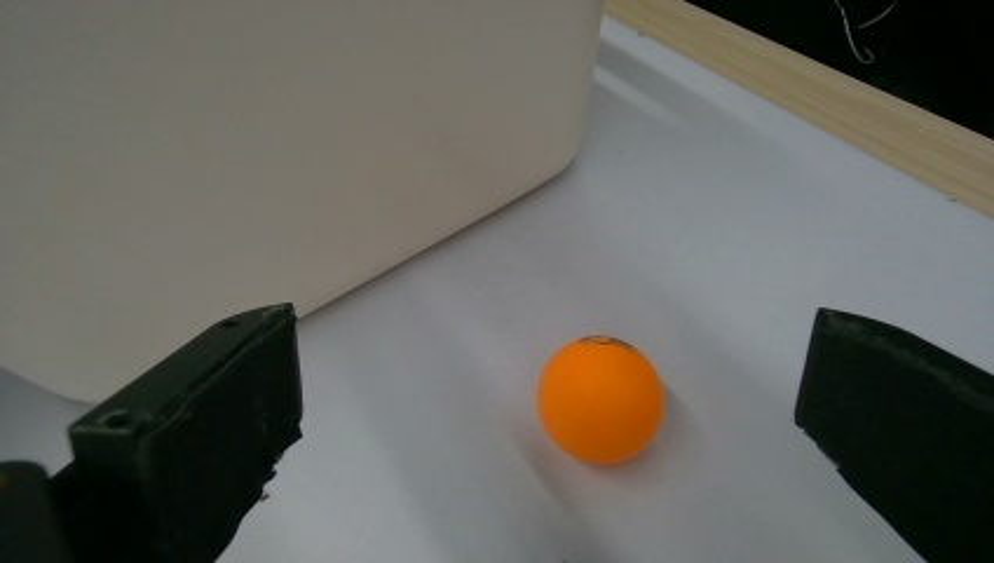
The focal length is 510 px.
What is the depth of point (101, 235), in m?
0.136
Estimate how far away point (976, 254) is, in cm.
21.8
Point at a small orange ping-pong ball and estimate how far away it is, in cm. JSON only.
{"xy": [601, 392], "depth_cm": 15.1}
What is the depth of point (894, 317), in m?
0.202
